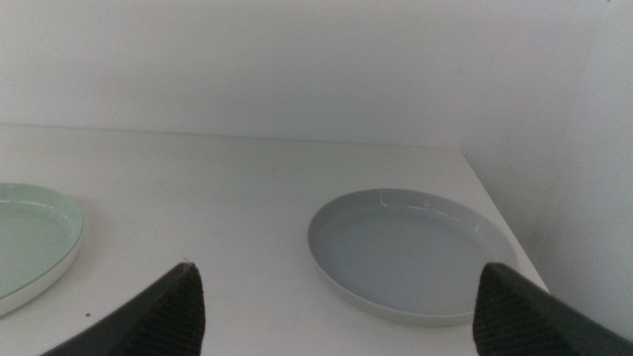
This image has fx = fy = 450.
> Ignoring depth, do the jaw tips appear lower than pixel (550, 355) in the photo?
no
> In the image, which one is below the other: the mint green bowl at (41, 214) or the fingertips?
the fingertips
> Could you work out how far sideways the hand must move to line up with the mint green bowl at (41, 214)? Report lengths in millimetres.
left: 269
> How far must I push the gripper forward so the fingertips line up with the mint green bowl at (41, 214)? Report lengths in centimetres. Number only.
28.6
